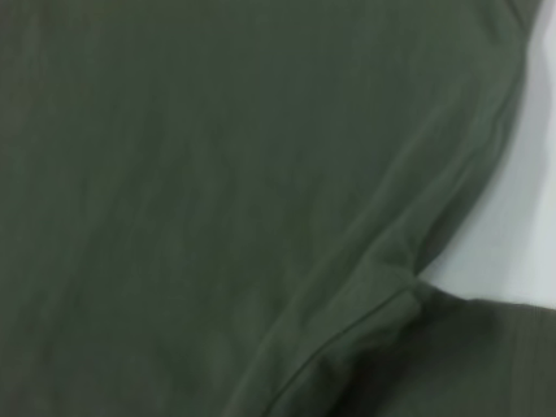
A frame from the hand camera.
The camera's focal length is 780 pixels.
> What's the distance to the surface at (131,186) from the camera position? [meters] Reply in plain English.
Measured from the camera, the surface at (131,186) is 0.290 meters away.
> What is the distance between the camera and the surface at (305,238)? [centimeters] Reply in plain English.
The surface at (305,238) lies at roughly 26.1 centimeters from the camera.
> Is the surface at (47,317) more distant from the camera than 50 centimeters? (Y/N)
N
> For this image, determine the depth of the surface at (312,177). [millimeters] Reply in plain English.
The surface at (312,177) is at a depth of 274 millimeters.
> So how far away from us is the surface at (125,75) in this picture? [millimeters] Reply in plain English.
From where the picture was taken, the surface at (125,75) is about 323 millimeters away.
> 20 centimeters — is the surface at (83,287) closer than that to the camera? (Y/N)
N
